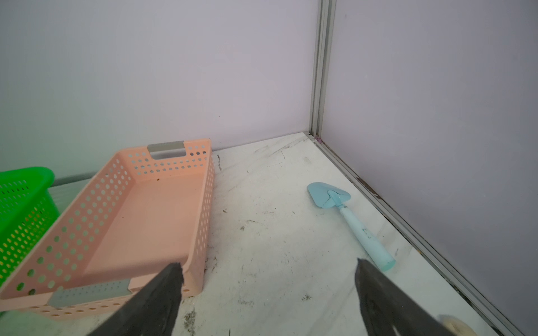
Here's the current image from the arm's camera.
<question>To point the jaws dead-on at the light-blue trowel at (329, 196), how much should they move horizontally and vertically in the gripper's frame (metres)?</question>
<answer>0.124m to the right; 0.126m down.</answer>
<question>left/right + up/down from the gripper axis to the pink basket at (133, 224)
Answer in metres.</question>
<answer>0.252m to the left; 0.176m down.</answer>
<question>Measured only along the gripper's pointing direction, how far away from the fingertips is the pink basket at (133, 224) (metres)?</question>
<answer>0.215m.</answer>
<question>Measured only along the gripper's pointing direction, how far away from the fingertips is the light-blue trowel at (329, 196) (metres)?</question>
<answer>0.227m.</answer>
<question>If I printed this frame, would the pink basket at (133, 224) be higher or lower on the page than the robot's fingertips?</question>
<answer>Higher.</answer>
